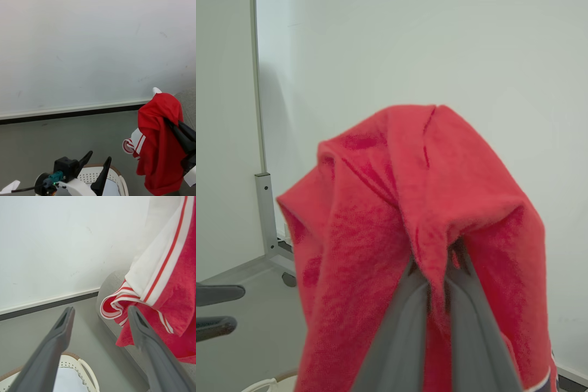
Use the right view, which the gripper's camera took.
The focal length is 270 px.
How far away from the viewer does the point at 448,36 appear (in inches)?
23.89

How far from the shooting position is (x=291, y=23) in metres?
0.92

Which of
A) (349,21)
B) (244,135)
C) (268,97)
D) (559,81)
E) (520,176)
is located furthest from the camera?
(268,97)

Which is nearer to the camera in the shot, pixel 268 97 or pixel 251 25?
pixel 251 25

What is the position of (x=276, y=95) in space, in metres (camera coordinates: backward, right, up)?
(-1.044, -0.400, 0.351)

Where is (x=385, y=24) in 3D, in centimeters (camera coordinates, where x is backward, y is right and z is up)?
(-70.8, -1.5, 43.3)

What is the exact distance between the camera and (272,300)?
920 millimetres

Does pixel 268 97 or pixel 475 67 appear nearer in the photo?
pixel 475 67

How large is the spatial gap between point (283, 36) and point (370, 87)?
15.59 inches

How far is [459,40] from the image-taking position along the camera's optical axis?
1.945ft

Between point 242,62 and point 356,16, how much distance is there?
1.170 feet

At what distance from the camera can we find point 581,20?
438 mm

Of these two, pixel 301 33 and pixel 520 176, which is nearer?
pixel 520 176

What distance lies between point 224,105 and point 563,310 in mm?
1048

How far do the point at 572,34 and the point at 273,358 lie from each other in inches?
39.26

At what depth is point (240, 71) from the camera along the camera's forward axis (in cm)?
85.3

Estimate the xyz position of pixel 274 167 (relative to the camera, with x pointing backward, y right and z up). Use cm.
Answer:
(-114.6, -45.3, 10.6)

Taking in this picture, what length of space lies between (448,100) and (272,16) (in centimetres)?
66.6

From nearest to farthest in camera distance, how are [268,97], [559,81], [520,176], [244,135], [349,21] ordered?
1. [559,81]
2. [520,176]
3. [349,21]
4. [244,135]
5. [268,97]

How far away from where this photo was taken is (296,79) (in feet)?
3.15

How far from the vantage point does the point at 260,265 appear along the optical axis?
40.68 inches

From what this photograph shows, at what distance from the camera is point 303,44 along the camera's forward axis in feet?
2.97

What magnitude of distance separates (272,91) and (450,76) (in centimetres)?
71.2
